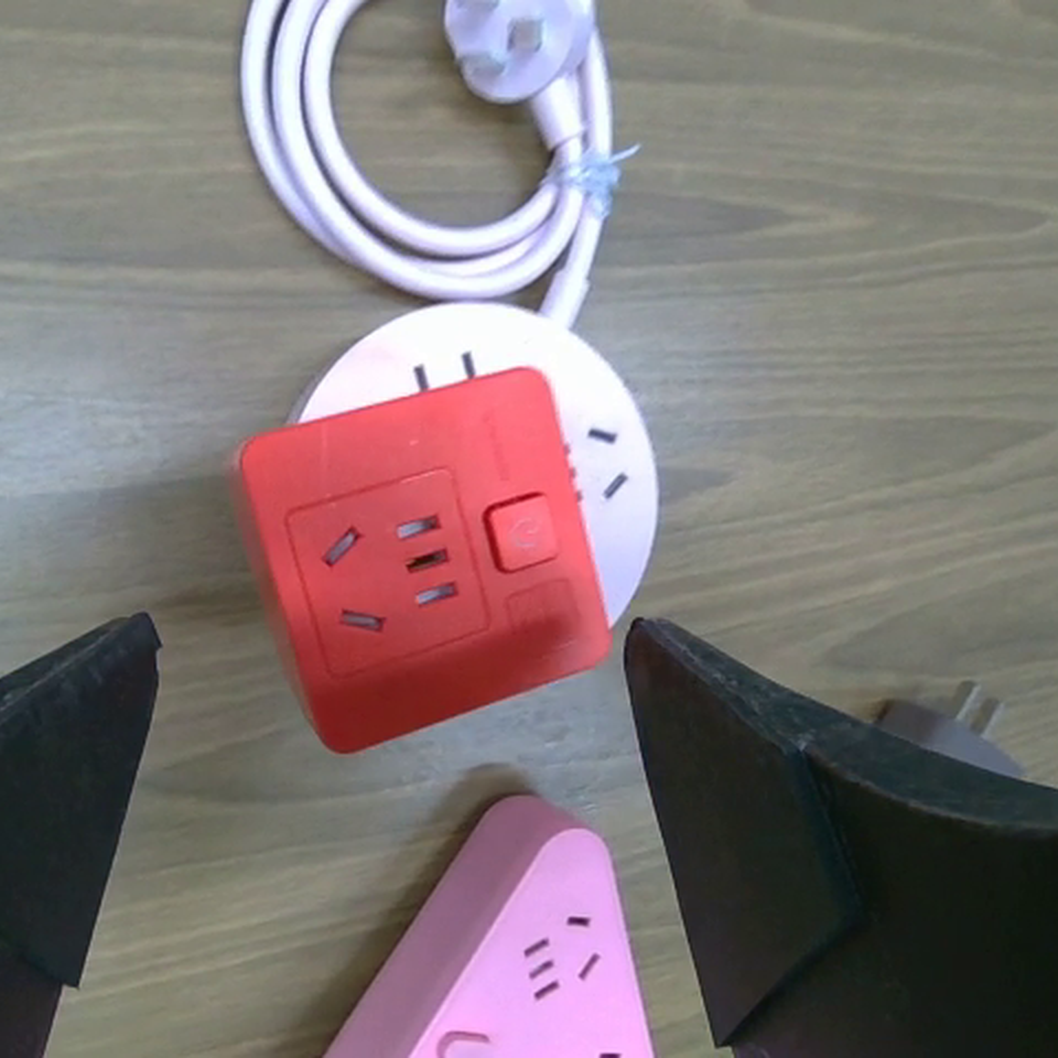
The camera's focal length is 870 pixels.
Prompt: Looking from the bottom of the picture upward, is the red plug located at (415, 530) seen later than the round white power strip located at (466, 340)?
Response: no

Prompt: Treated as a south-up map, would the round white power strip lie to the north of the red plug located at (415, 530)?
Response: no

